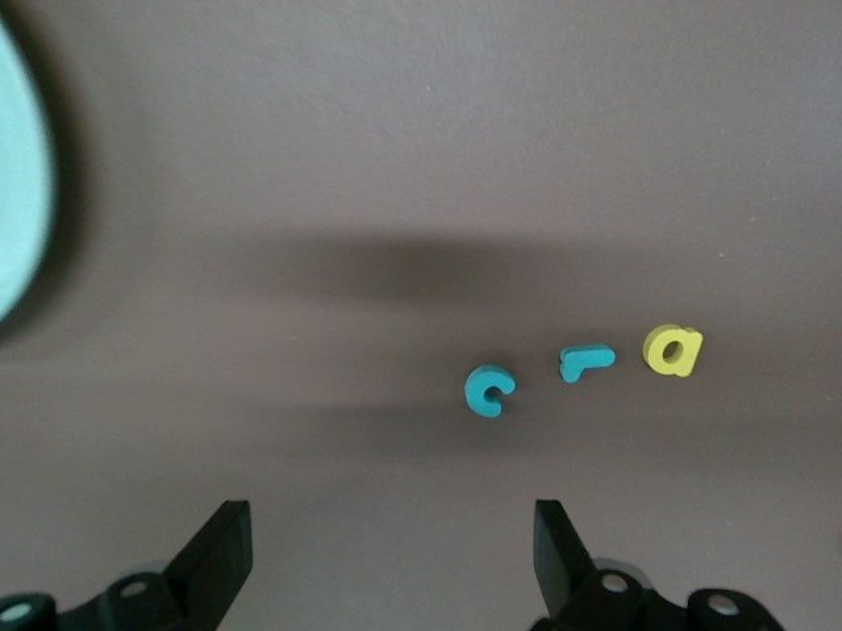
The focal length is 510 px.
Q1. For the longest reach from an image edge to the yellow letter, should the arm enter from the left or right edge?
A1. left

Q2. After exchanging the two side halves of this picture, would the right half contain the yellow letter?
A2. no

